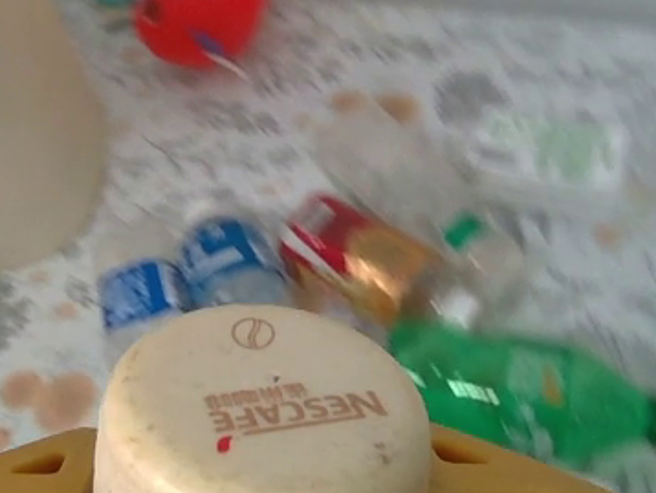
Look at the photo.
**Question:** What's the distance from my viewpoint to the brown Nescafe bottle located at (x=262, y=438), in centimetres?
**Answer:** The brown Nescafe bottle located at (x=262, y=438) sits 6.6 cm from the camera.

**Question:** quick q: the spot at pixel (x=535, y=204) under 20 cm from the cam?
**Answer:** no

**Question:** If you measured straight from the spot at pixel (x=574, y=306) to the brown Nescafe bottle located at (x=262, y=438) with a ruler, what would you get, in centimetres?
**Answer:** Straight-line distance, the spot at pixel (x=574, y=306) to the brown Nescafe bottle located at (x=262, y=438): 43.8 cm.

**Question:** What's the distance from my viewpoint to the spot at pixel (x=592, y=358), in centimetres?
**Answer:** The camera is separated from the spot at pixel (x=592, y=358) by 39.9 cm.

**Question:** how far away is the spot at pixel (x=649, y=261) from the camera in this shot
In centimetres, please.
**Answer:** From where the picture was taken, the spot at pixel (x=649, y=261) is about 48.3 cm away.

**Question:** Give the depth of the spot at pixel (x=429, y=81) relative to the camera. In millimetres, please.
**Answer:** Along the camera's viewing axis, the spot at pixel (x=429, y=81) is 610 mm out.

